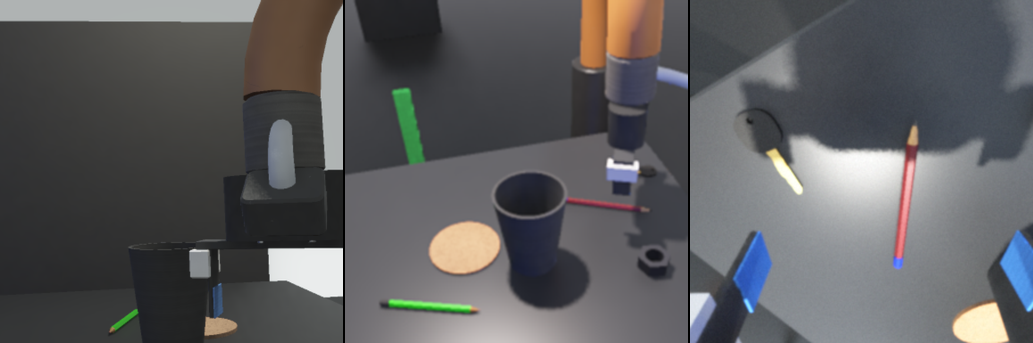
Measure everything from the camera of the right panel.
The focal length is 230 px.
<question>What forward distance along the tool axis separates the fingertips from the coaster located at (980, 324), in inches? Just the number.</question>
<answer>1.9</answer>
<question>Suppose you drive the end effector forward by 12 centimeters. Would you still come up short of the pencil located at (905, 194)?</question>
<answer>No</answer>
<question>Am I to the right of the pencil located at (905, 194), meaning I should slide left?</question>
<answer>No</answer>
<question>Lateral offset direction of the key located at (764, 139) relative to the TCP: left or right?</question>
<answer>left</answer>
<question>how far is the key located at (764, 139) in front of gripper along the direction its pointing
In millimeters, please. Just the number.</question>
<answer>56</answer>
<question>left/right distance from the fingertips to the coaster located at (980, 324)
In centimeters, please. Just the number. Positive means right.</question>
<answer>10.9</answer>
